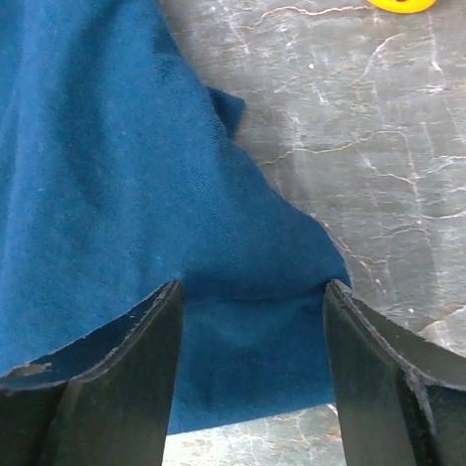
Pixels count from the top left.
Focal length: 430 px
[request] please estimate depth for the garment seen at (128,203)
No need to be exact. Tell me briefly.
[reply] About 16 centimetres.
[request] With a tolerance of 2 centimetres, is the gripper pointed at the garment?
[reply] No.
